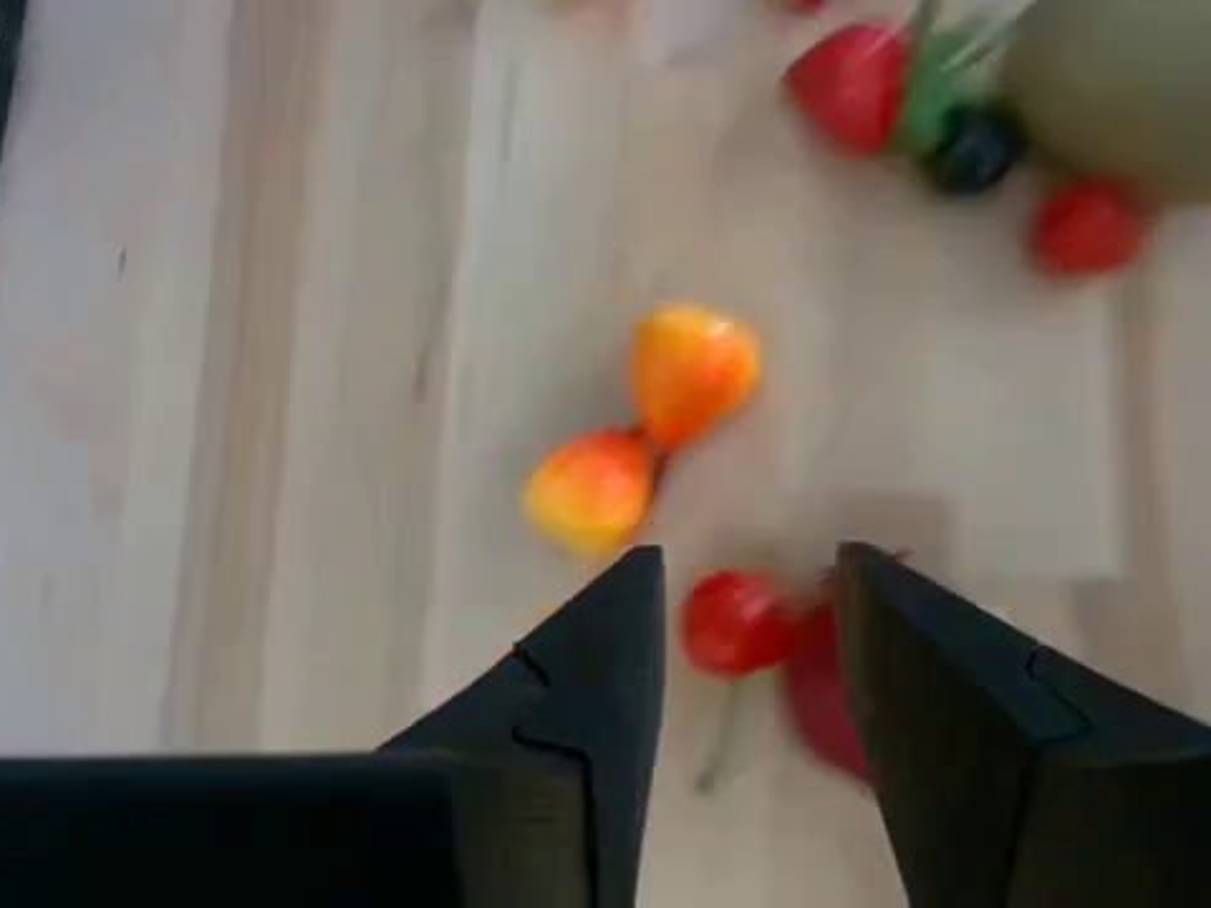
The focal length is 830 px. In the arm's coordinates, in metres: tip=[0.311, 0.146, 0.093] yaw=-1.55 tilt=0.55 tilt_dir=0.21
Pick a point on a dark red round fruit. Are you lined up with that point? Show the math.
Dark red round fruit: pixel (735, 621)
Going straight down, the gripper lands at: (777, 596)
Error right in the picture ≈ -0.010 m
Error up in the picture ≈ -0.006 m
Picture right, in the arm's axes = (cos(yaw), sin(yaw)) = (cos(-1.55), sin(-1.55)) = (0.021, -1.000)
Picture up, in the arm's axes = (-sin(yaw), cos(yaw)) = (1.000, 0.021)
Move = error right × picture right + error up × picture up = -0.010 × (0.021, -1.000) + (-0.006) × (1.000, 0.021) = (-0.006, 0.010) m
Target = tip + move = (0.311, 0.146) + (-0.006, 0.010) = (0.305, 0.156) m
Length of the move = √((-0.006)² + 0.010²) = 0.012 m
Lined up (within 0.02 m)? 0.012 < 0.02, so yes
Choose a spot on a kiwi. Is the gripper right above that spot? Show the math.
Kiwi: pixel (1161, 87)
Going straight down, the gripper lands at: (777, 596)
Error right in the picture ≈ 0.088 m
Error up in the picture ≈ 0.114 m
Picture right, in the arm's axes = (cos(yaw), sin(yaw)) = (cos(-1.55), sin(-1.55)) = (0.021, -1.000)
Picture up, in the arm's axes = (-sin(yaw), cos(yaw)) = (1.000, 0.021)
Move = error right × picture right + error up × picture up = 0.088 × (0.021, -1.000) + 0.114 × (1.000, 0.021) = (0.116, -0.086) m
Target = tip + move = (0.311, 0.146) + (0.116, -0.086) = (0.427, 0.060) m
Length of the move = √(0.116² + (-0.086)²) = 0.144 m
Lined up (within 0.02 m)? 0.144 ≥ 0.02, so no
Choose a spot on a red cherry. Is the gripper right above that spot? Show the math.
Red cherry: pixel (1088, 228)
Going straight down, the gripper lands at: (777, 596)
Error right in the picture ≈ 0.078 m
Error up in the picture ≈ 0.090 m
Picture right, in the arm's axes = (cos(yaw), sin(yaw)) = (cos(-1.55), sin(-1.55)) = (0.021, -1.000)
Picture up, in the arm's axes = (-sin(yaw), cos(yaw)) = (1.000, 0.021)
Move = error right × picture right + error up × picture up = 0.078 × (0.021, -1.000) + 0.090 × (1.000, 0.021) = (0.092, -0.076) m
Target = tip + move = (0.311, 0.146) + (0.092, -0.076) = (0.403, 0.070) m
Length of the move = √(0.092² + (-0.076)²) = 0.119 m
Lined up (within 0.02 m)? 0.119 ≥ 0.02, so no
